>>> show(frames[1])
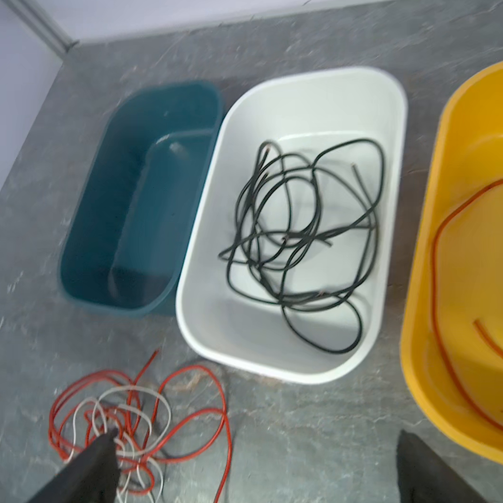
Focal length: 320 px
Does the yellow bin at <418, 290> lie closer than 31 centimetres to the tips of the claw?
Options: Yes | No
Yes
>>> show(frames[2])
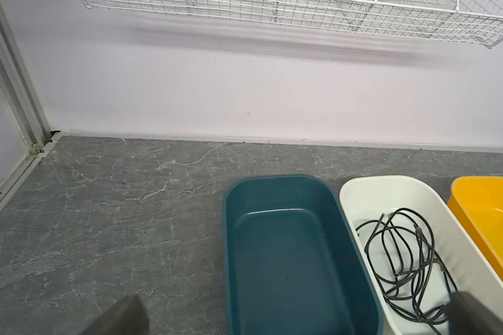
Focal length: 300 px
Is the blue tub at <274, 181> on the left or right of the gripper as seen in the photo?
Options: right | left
left
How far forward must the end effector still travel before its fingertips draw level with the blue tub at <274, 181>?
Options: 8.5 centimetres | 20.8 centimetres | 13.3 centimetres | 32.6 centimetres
32.6 centimetres
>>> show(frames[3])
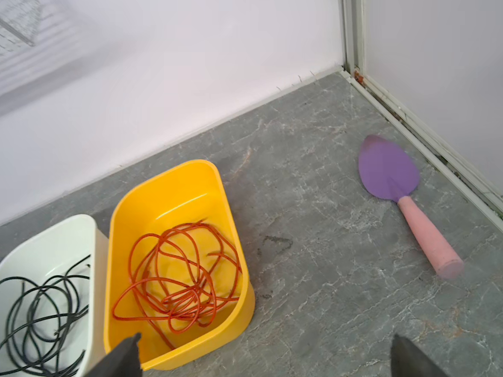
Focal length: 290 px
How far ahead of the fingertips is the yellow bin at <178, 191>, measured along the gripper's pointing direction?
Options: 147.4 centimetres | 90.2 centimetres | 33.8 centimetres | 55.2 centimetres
33.8 centimetres
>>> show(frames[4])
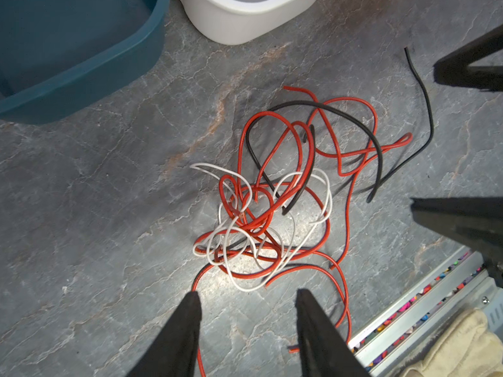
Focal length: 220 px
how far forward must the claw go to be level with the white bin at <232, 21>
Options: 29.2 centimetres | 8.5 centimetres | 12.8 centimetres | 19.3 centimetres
12.8 centimetres
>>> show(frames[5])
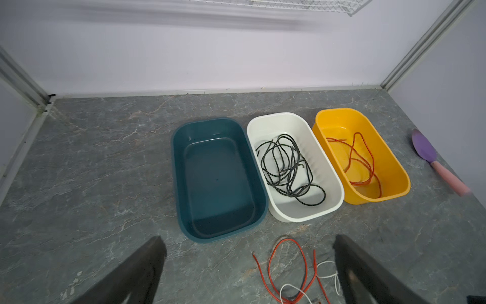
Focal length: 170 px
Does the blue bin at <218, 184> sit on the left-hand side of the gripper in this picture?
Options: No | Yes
Yes
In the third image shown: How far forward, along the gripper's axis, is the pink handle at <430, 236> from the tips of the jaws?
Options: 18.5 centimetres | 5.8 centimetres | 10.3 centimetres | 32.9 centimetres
18.5 centimetres
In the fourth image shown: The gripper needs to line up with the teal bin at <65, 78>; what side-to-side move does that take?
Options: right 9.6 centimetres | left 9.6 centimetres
left 9.6 centimetres
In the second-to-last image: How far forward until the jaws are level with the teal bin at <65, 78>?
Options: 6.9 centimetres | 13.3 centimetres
6.9 centimetres
